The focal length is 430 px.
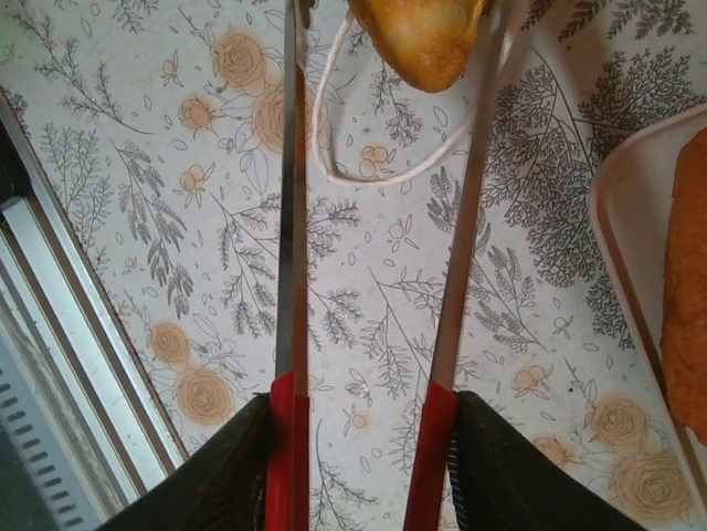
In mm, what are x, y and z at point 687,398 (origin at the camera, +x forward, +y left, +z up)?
(190, -148, -58)

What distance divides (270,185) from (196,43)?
8.7 centimetres

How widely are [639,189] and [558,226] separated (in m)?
0.038

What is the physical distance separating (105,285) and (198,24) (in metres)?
0.168

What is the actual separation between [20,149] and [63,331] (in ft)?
0.390

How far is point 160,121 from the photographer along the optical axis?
0.247m

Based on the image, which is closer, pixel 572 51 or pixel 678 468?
pixel 572 51

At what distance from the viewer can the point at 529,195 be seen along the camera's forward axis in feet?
0.703

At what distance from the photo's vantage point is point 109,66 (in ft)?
0.813

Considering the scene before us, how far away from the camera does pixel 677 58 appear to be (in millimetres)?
191

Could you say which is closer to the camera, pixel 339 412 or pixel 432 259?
pixel 432 259

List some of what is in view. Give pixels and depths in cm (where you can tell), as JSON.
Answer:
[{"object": "loaf", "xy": [425, 38], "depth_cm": 14.7}, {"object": "cloth", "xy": [167, 278], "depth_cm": 26.5}, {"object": "cord handle", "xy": [360, 181]}]

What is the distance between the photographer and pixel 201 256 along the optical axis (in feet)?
0.845

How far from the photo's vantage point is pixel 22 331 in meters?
0.289

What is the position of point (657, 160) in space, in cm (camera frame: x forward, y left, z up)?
(19.7, -14.0, 5.0)

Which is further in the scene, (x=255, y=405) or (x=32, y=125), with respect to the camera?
(x=32, y=125)

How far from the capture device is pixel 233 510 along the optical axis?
0.218ft

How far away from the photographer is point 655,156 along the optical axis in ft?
0.646
